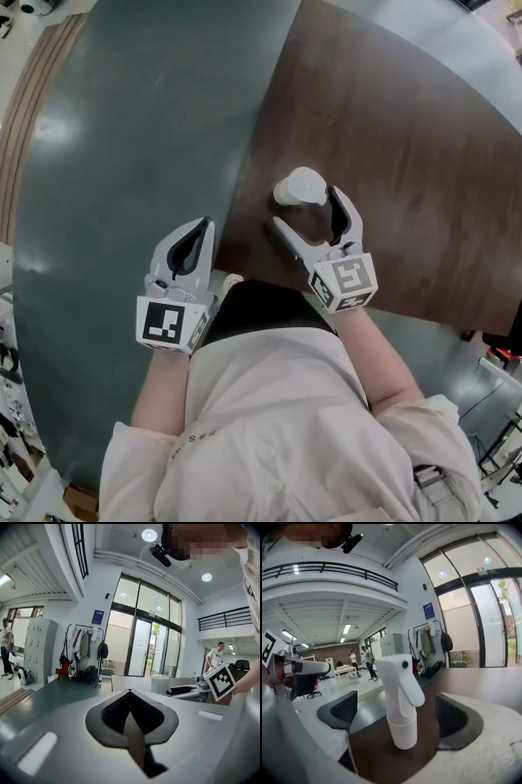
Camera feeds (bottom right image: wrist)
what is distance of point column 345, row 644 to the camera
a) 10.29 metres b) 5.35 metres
b
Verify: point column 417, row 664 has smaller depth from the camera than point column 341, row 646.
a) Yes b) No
a
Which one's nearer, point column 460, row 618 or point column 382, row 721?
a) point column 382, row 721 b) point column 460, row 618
a
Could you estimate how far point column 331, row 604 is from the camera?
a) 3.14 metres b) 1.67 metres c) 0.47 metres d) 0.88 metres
b
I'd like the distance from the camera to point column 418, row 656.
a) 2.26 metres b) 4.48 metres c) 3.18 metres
a
